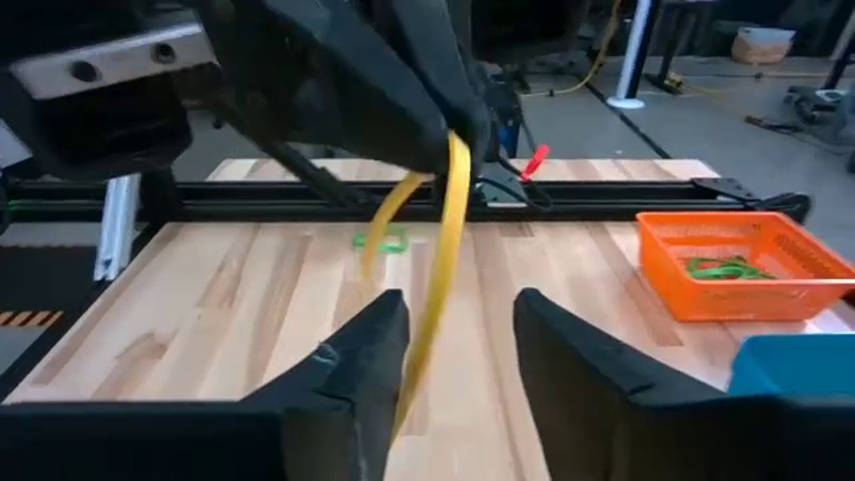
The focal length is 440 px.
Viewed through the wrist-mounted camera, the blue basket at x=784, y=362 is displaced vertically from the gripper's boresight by thirteen centimetres down.
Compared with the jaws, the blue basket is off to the right.
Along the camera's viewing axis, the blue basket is thirty centimetres out.
